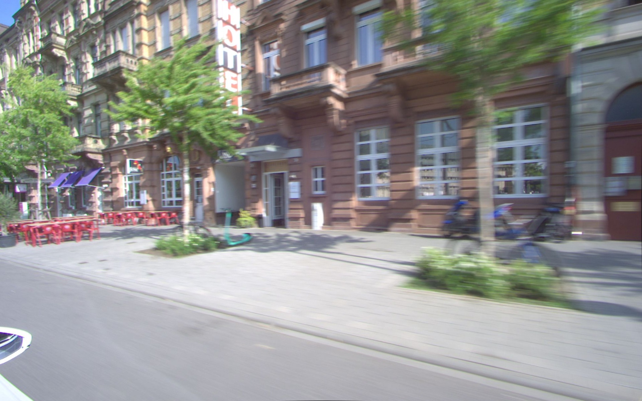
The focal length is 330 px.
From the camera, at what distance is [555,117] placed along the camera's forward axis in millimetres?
9028

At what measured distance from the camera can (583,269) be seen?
603 cm

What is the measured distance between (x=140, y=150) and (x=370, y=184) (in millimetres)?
14510

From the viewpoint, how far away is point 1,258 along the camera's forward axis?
32.3 ft

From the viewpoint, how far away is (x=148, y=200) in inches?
753

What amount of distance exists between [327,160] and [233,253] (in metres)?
5.72

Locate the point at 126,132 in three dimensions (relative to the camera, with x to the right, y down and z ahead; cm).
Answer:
(-1166, -430, 1969)

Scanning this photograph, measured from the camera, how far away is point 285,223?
53.6ft

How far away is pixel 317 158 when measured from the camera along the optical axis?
13.3m

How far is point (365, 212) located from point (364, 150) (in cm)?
240

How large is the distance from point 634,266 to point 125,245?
43.8ft

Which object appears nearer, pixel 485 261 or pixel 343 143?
pixel 485 261

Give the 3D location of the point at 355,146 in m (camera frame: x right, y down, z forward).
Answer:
(1.32, -2.20, 12.50)

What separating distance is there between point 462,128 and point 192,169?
13.3 metres

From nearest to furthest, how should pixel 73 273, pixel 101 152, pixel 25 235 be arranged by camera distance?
pixel 73 273 < pixel 25 235 < pixel 101 152

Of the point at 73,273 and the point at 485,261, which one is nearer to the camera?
the point at 485,261

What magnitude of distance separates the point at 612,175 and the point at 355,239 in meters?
7.04

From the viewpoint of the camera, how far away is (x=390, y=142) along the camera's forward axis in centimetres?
1147

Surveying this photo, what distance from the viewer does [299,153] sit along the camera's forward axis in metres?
13.6

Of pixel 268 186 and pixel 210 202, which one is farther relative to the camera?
pixel 210 202

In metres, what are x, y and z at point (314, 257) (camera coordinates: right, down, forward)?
(-0.16, 1.19, 8.05)

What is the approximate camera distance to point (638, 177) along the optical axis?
329 inches

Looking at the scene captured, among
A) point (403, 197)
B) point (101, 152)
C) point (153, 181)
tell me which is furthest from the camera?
point (101, 152)
